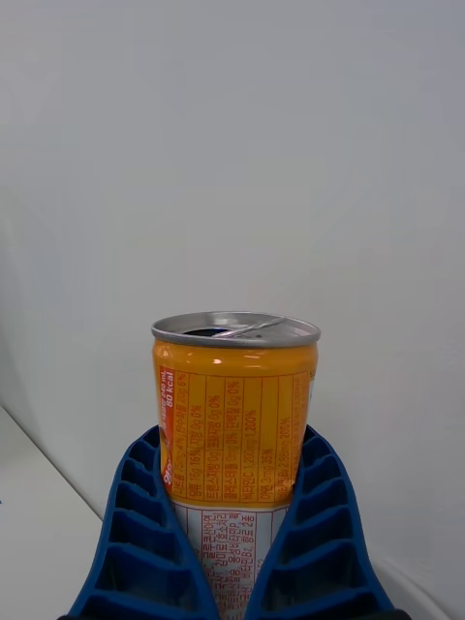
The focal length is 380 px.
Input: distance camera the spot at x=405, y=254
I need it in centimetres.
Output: Approx. 19.0 centimetres
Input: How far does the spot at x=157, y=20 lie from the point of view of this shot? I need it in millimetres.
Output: Approx. 273 millimetres
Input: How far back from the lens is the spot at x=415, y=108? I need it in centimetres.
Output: Approx. 17.6 centimetres
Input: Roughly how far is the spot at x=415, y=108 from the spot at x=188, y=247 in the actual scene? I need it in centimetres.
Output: Approx. 17.6 centimetres
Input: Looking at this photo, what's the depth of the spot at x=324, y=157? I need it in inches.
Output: Approx. 8.3 inches
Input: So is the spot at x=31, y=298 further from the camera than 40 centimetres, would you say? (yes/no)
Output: Yes
